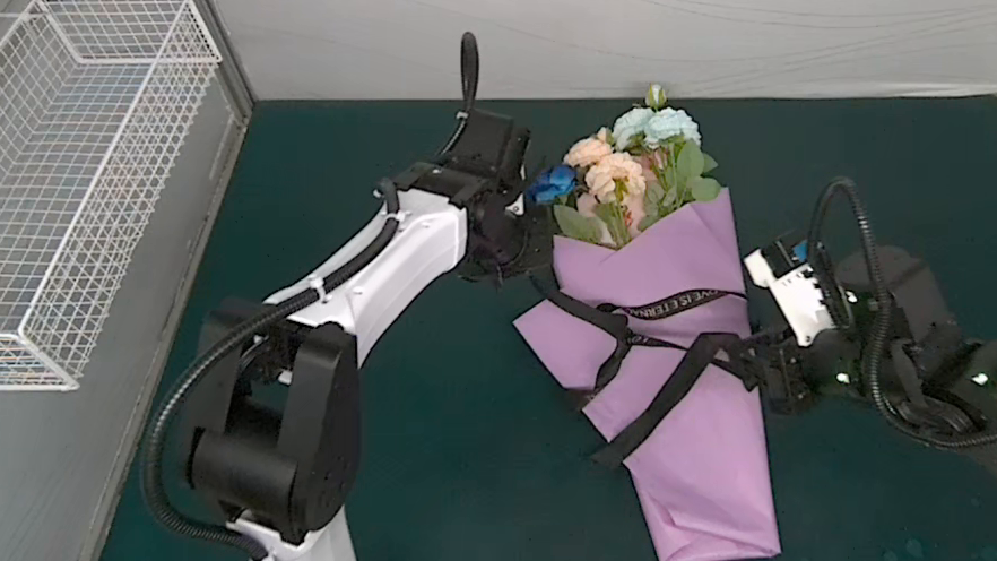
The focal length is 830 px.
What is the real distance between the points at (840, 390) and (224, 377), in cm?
46.3
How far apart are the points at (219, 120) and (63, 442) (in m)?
0.519
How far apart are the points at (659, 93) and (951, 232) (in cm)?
43.4
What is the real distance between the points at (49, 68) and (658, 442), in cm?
70.0
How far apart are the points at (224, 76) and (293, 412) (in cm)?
84.9
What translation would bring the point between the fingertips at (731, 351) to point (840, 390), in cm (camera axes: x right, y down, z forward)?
7.2, 0.8, -11.4
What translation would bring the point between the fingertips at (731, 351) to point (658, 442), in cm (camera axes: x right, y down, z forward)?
-6.7, 10.7, 6.0
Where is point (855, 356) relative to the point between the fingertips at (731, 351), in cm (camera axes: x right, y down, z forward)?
8.0, -2.2, -12.8
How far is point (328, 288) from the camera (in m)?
0.540
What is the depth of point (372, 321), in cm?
54.8
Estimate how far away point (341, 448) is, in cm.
50.7
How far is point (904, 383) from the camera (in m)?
0.611
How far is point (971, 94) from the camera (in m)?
1.280
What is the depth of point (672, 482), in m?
0.853
